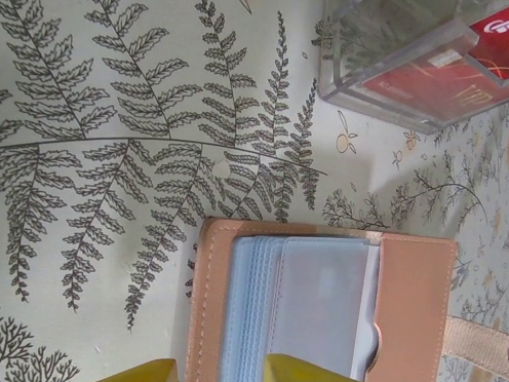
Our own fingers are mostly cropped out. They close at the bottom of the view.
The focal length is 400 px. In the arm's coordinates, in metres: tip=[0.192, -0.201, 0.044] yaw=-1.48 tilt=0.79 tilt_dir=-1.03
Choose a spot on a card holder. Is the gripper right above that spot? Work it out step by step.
Card holder: at (412, 311)
Spot straight below the gripper: (149, 337)
Offset right in the picture ≈ 0.135 m
Offset up in the picture ≈ -0.021 m (measured in the arm's xy plane; from this camera angle, the point appears above the landing spot)
Picture right, in the arm's axes = (cos(yaw), sin(yaw)) = (cos(-1.48), sin(-1.48)) = (0.091, -0.996)
Picture up, in the arm's axes = (-sin(yaw), cos(yaw)) = (0.996, 0.091)
Move = offset right × picture right + offset up × picture up = 0.135 × (0.091, -0.996) + (-0.021) × (0.996, 0.091) = (-0.009, -0.136) m
Target = tip + move = (0.192, -0.201) + (-0.009, -0.136) = (0.183, -0.337) m
Length of the move = √((-0.009)² + (-0.136)²) = 0.136 m
Lined up (within 0.02 m)? 0.136 ≥ 0.02, so no
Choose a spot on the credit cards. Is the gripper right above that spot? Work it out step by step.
Credit cards: at (471, 65)
Spot straight below the gripper: (149, 337)
Offset right in the picture ≈ 0.117 m
Offset up in the picture ≈ 0.086 m
Picture right, in the arm's axes = (cos(yaw), sin(yaw)) = (cos(-1.48), sin(-1.48)) = (0.091, -0.996)
Picture up, in the arm's axes = (-sin(yaw), cos(yaw)) = (0.996, 0.091)
Move = offset right × picture right + offset up × picture up = 0.117 × (0.091, -0.996) + 0.086 × (0.996, 0.091) = (0.096, -0.109) m
Target = tip + move = (0.192, -0.201) + (0.096, -0.109) = (0.288, -0.310) m
Length of the move = √(0.096² + (-0.109)²) = 0.145 m
Lined up (within 0.02 m)? 0.145 ≥ 0.02, so no
